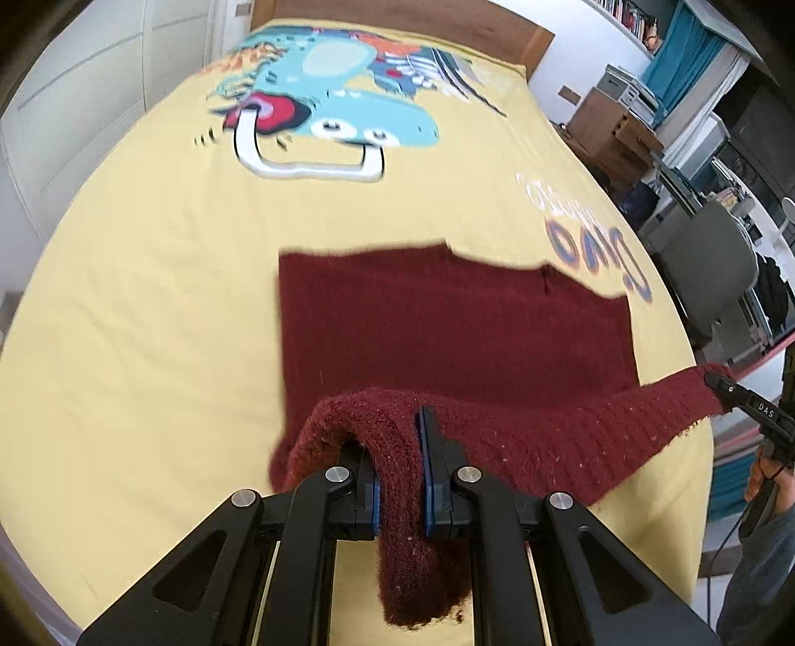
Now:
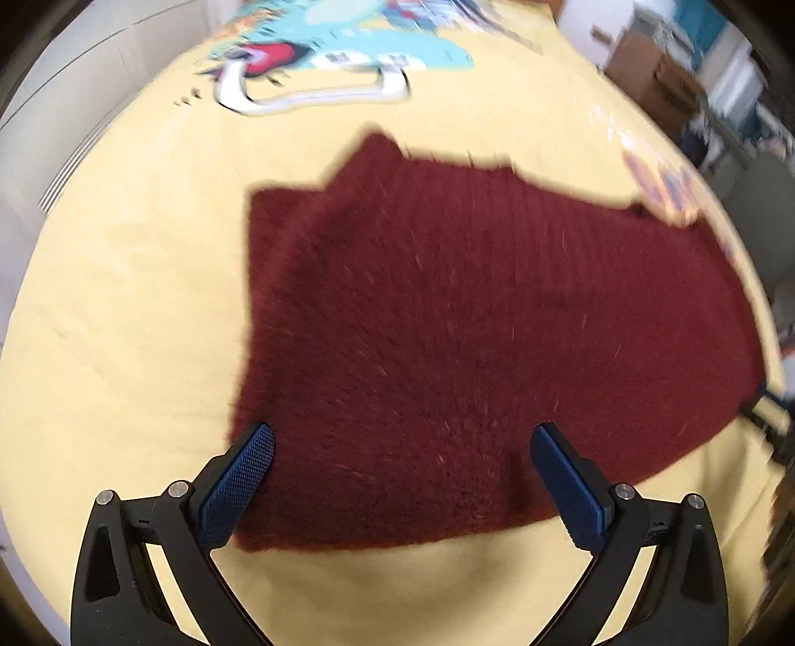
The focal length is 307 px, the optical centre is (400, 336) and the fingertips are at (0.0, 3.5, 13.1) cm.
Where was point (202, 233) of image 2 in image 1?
[240, 271]
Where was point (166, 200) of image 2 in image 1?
[205, 238]
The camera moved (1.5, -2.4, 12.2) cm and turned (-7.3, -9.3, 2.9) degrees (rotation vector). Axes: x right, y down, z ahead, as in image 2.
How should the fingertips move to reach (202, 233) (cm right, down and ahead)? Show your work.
In image 1: (240, 271)
Lens distortion: too large to triangulate
Depth by eye ≈ 18.0 cm
Right of the camera ≈ -14.4 cm
Down from the camera ≈ -7.5 cm
From the fingertips = (right, down, depth) - fingertips = (-14.4, -7.5, 18.0) - (0.0, 3.5, 13.1) = (-14.4, -11.0, 4.9) cm
Between the fingers? no
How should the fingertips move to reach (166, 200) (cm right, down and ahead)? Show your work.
In image 1: (205, 238)
Lens distortion: too large to triangulate
Depth by eye ≈ 18.9 cm
Right of the camera ≈ -20.5 cm
Down from the camera ≈ -11.9 cm
From the fingertips = (right, down, depth) - fingertips = (-20.5, -11.9, 18.9) - (0.0, 3.5, 13.1) = (-20.5, -15.4, 5.8) cm
Between the fingers? no
